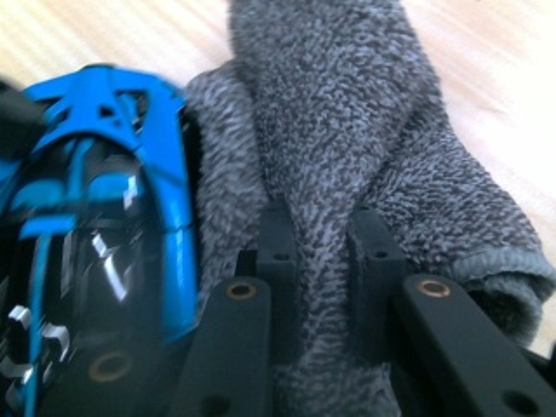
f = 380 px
Say whether the surface at x=138, y=87 sits closer to the lens than the surface at x=294, y=369 does.
a) No b) Yes
=> a
Tell me the distance from the viewpoint to the surface at x=148, y=183.
a) 25.7cm b) 16.0cm c) 41.2cm d) 10.0cm
=> d
Is the surface at x=197, y=376 nearer the camera than the surface at x=179, y=112 is?
a) Yes b) No
=> a
